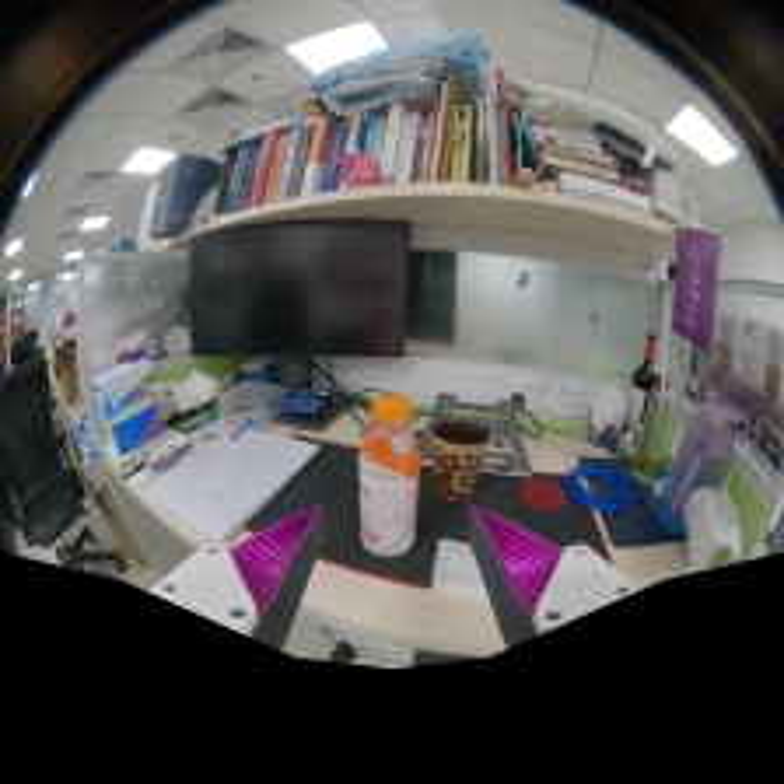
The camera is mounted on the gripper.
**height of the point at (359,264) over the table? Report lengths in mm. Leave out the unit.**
345

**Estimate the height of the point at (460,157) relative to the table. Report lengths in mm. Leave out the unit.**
571

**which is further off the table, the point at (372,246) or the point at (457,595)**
point at (372,246)

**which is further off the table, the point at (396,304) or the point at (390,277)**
point at (390,277)

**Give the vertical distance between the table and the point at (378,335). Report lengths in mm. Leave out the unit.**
186

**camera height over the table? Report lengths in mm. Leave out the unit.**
299

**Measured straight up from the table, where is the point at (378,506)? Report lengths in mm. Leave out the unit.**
83

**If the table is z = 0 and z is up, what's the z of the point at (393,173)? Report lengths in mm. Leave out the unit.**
529

